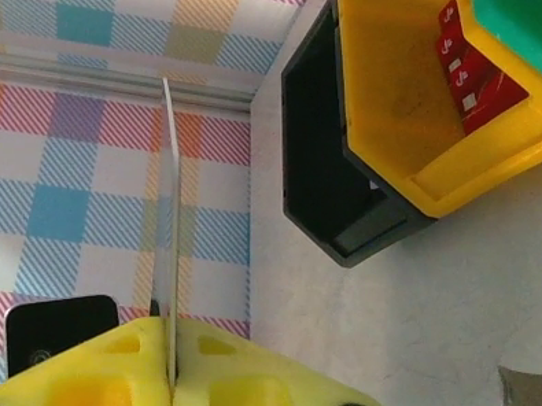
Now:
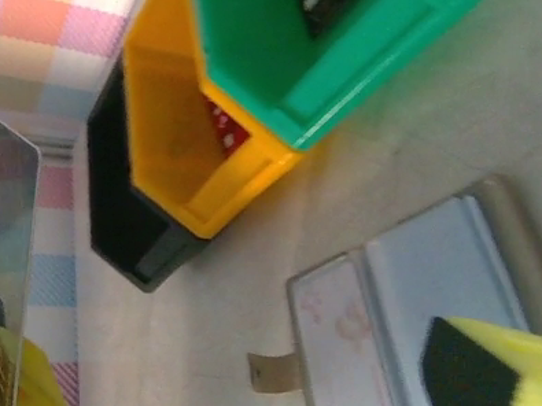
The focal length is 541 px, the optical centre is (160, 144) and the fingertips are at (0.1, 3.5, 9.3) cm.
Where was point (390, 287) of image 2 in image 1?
out of view
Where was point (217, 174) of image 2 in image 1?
[466, 142]
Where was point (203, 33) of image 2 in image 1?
out of view
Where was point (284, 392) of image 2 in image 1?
out of view
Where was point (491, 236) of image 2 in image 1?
out of view
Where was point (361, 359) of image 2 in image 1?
out of view
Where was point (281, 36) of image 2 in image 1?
out of view
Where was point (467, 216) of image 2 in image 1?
out of view
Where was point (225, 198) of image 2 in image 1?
[472, 172]
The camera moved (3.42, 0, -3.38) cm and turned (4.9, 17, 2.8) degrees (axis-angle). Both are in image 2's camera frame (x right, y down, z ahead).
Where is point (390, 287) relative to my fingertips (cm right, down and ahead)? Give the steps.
In image 1: out of view, so can't triangulate
Depth ~ 25.3 cm
Right of the camera = (x - centre x) * depth / focal length = (390 - 160) * 25.3 / 541 = 10.8 cm
Down from the camera = (y - centre y) * depth / focal length = (287 - 144) * 25.3 / 541 = 6.7 cm
From the fingertips = (right, down, depth) - fingertips = (10.8, 6.7, 25.3) - (0.1, 3.5, 9.3) = (10.7, 3.2, 16.0) cm
Is that point where the fingertips would close? no
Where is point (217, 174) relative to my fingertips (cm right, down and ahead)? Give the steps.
In image 1: (466, 142)
Lens distortion: small
Without the rotation = (466, 142) rotated by (-4.9, -17, -2.8) degrees = (281, 177)
Disparity in x = 281 - 217 = 64 px
Pixels from centre = 281 - 160 = 121 px
Depth = (focal length * move right - pixels from centre * move ahead) / disparity = (541 * 3.42 - 121 * (-3.38)) / 64 = (1850.22 - (-408.98)) / 64 = 2259.2 / 64 = 35.3 cm
Right of the camera = (x - centre x) * depth / focal length = (217 - 160) * 35.3 / 541 = 3.7 cm
Down from the camera = (y - centre y) * depth / focal length = (174 - 144) * 35.3 / 541 = 2.0 cm
From the fingertips = (right, down, depth) - fingertips = (3.7, 2.0, 35.3) - (0.1, 3.5, 9.3) = (3.6, -1.5, 26.0) cm
Is that point where the fingertips would close? no
